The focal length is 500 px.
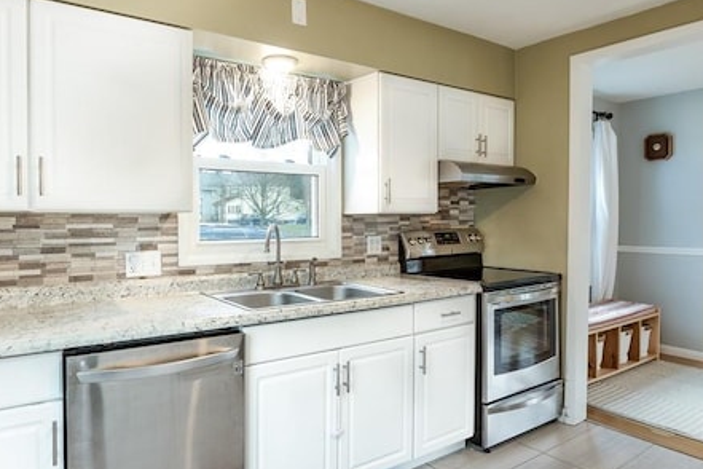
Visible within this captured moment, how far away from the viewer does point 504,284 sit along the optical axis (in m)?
2.88

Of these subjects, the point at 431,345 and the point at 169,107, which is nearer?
the point at 169,107

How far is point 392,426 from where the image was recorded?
7.91 ft

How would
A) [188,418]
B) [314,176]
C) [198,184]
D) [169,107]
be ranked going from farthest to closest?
1. [314,176]
2. [198,184]
3. [169,107]
4. [188,418]

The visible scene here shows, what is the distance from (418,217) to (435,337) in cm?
105

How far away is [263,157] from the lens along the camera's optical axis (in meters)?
2.79

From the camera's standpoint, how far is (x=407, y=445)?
2.48m

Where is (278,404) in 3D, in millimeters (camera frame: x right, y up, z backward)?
(-304, -698, -2018)

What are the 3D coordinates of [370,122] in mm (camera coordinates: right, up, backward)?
(100, 629, -2882)

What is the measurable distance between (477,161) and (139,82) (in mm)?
2127

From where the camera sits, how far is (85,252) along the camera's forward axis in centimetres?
212

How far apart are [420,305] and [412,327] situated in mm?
120

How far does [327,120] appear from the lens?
2.89 metres

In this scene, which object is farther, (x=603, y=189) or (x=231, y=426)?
(x=603, y=189)

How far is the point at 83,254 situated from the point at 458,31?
2.52 metres

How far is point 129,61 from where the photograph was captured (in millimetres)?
1974

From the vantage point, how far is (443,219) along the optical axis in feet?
11.8

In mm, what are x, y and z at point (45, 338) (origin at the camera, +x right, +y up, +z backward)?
(-948, -323, -1485)

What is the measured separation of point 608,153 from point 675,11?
2080 mm

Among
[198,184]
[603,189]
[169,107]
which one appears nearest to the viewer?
[169,107]

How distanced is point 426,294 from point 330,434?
0.82 m

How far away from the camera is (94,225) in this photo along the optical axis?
7.06 feet

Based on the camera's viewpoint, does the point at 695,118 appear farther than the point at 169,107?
Yes
